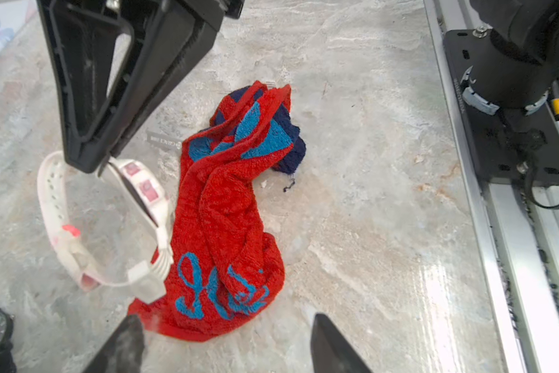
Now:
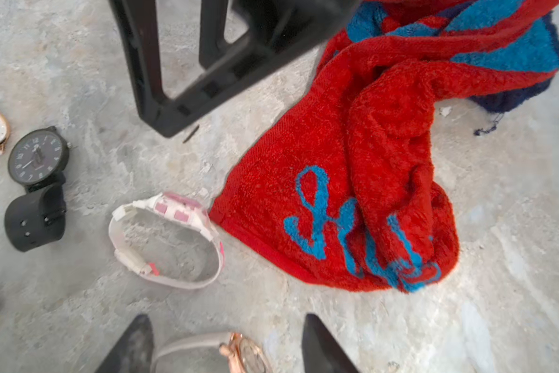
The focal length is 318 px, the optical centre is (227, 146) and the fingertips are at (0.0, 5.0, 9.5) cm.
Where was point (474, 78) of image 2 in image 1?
[251, 165]
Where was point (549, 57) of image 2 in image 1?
[285, 138]
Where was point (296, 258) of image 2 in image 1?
[188, 326]
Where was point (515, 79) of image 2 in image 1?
[273, 157]
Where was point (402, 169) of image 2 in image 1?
[239, 233]
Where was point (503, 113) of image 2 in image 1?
[294, 172]
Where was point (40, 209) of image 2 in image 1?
out of view
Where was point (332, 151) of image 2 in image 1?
[197, 238]
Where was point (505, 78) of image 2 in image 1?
[267, 158]
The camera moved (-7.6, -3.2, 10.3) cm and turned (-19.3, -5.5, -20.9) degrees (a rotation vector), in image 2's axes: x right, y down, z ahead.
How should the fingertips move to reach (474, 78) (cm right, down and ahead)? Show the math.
In image 1: (251, 165)
Lens distortion: small
Without the rotation = (251, 165) rotated by (19.3, 5.5, 20.9) degrees = (294, 71)
Shift in x = 294 − 474 = -180 px
Pixels from centre = 294 − 227 = 67 px
Depth = (focal length × move right − pixels from centre × move ahead) ÷ shift = (318 × (-7.6) − 67 × 10.3) ÷ (-180) = (-2416.8 − 690.1) ÷ (-180) = -3106.9 ÷ (-180) = 17.3 cm
Right of the camera ≈ 13.5 cm
Down from the camera ≈ -3.4 cm
From the fingertips = (right, down, depth) − fingertips = (13.5, -3.4, 17.3) − (0.0, 5.0, 9.5) = (13.5, -8.4, 7.8) cm
Between the fingers? no
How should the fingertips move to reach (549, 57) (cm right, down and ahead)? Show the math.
In image 1: (285, 138)
Lens distortion: small
Without the rotation = (285, 138) rotated by (19.3, 5.5, 20.9) degrees = (340, 56)
Shift in x = 340 − 549 = -209 px
Pixels from centre = 340 − 227 = 113 px
Depth = (focal length × move right − pixels from centre × move ahead) ÷ shift = (318 × (-7.6) − 113 × 10.3) ÷ (-209) = (-2416.8 − 1163.9) ÷ (-209) = -3580.7 ÷ (-209) = 17.1 cm
Right of the camera ≈ 17.4 cm
Down from the camera ≈ -4.5 cm
From the fingertips = (right, down, depth) − fingertips = (17.4, -4.5, 17.1) − (0.0, 5.0, 9.5) = (17.4, -9.5, 7.6) cm
Between the fingers? no
